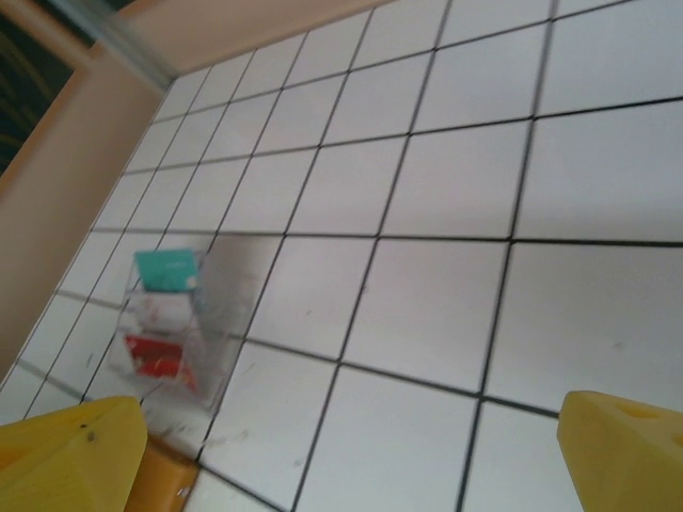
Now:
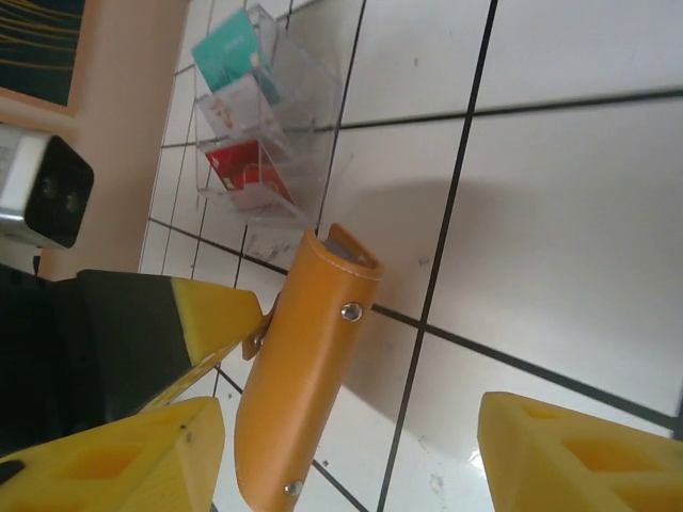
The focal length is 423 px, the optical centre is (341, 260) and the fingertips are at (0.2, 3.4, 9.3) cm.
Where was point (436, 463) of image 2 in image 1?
out of view
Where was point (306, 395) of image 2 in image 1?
out of view
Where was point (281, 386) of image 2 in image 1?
out of view
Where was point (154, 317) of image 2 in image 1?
out of view
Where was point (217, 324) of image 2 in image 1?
out of view
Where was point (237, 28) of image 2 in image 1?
[181, 256]
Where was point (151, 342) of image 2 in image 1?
out of view
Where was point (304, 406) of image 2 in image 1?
out of view
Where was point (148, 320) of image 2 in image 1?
out of view
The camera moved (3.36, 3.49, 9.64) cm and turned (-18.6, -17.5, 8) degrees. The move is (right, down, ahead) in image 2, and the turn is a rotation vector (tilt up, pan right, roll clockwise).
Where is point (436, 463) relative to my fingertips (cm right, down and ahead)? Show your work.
In image 1: out of view, so can't triangulate
Depth ≈ 18.2 cm
Right of the camera = (x - centre x) * depth / focal length = (436 - 341) * 18.2 / 423 = 4.1 cm
Down from the camera = (y - centre y) * depth / focal length = (463 - 260) * 18.2 / 423 = 8.7 cm
Offset = (right, down, depth) - fingertips = (4.1, 8.7, 18.2) - (0.2, 3.4, 9.3) = (3.9, 5.3, 8.9) cm
Between the fingers? no
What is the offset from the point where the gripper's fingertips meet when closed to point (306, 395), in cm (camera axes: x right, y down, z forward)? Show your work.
In image 1: out of view, so can't triangulate
Depth ≈ 14.7 cm
Right of the camera = (x - centre x) * depth / focal length = (306 - 341) * 14.7 / 423 = -1.2 cm
Down from the camera = (y - centre y) * depth / focal length = (395 - 260) * 14.7 / 423 = 4.7 cm
Offset = (right, down, depth) - fingertips = (-1.2, 4.7, 14.7) - (0.2, 3.4, 9.3) = (-1.4, 1.3, 5.4) cm
Between the fingers? no
